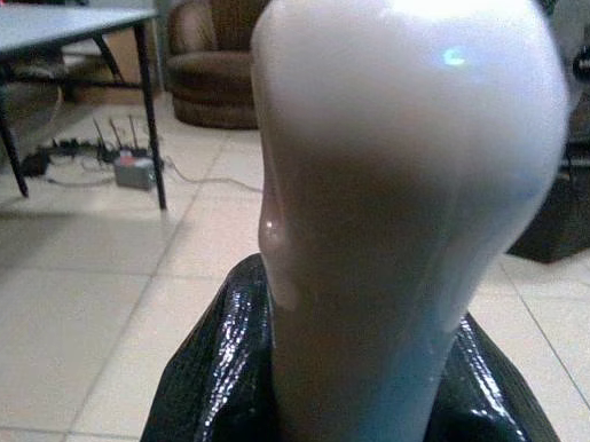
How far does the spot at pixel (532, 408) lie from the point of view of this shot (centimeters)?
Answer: Looks like 6.0 cm.
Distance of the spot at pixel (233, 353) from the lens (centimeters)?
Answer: 6.0 cm.
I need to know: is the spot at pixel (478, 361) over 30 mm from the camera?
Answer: Yes.
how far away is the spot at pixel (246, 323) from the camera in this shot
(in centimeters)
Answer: Maybe 6.3 cm.
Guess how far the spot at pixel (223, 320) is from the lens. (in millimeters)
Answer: The spot at pixel (223, 320) sits about 65 mm away.
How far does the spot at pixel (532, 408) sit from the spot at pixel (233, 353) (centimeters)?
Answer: That's roughly 3.9 cm.
